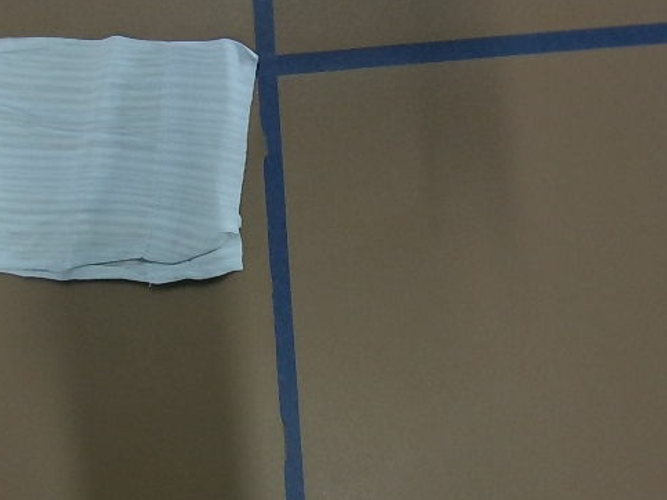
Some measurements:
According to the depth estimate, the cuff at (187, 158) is 32.2 cm from the camera.
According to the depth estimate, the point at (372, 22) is 32.7 cm from the camera.
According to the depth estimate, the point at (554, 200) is 33.0 cm from the camera.
